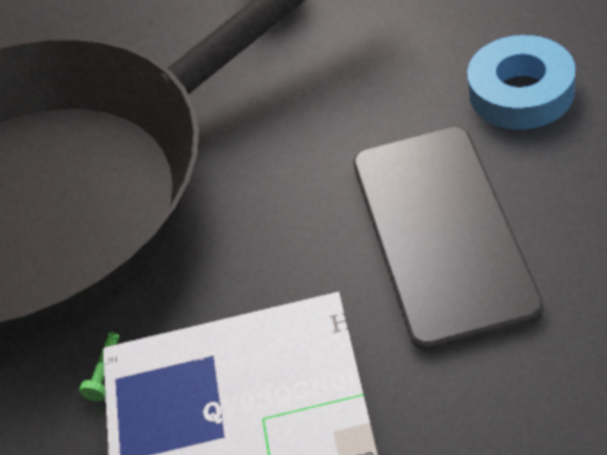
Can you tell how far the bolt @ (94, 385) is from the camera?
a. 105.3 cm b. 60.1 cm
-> b. 60.1 cm
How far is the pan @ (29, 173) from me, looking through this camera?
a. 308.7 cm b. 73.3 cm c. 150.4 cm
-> b. 73.3 cm
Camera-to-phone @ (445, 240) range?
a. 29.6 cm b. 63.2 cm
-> b. 63.2 cm
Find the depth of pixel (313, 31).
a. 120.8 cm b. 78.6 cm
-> b. 78.6 cm
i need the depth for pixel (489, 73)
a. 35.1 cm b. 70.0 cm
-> b. 70.0 cm
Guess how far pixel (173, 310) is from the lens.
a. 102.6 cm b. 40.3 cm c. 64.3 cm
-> c. 64.3 cm
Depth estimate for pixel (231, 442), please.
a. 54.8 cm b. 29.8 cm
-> a. 54.8 cm
